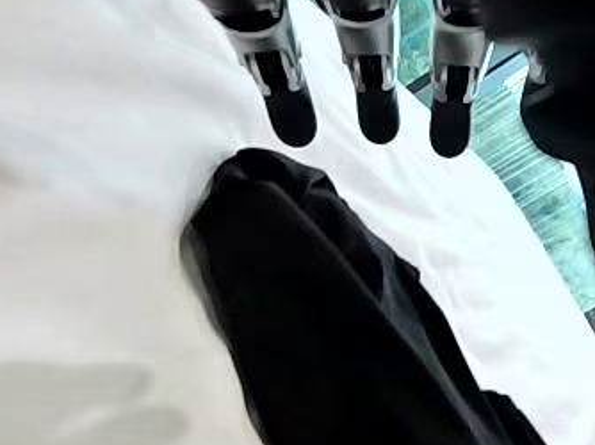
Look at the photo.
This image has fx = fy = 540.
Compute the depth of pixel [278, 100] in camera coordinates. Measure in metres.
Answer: Estimated at 0.157 metres.
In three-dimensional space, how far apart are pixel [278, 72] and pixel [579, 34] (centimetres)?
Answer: approx 10.3 centimetres
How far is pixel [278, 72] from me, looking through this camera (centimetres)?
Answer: I'd say 14.5 centimetres.
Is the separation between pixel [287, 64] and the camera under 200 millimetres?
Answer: yes
